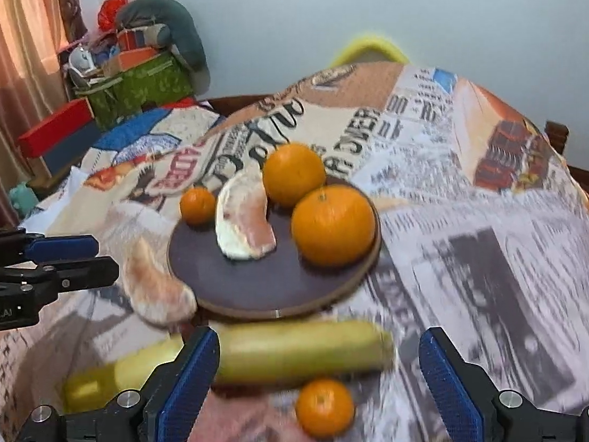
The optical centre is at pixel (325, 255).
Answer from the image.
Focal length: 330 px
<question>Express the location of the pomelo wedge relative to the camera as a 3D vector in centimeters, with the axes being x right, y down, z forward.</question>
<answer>(-6.7, -2.6, 29.9)</answer>
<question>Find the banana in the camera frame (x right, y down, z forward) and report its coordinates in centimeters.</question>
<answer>(-1.3, 5.8, 18.3)</answer>
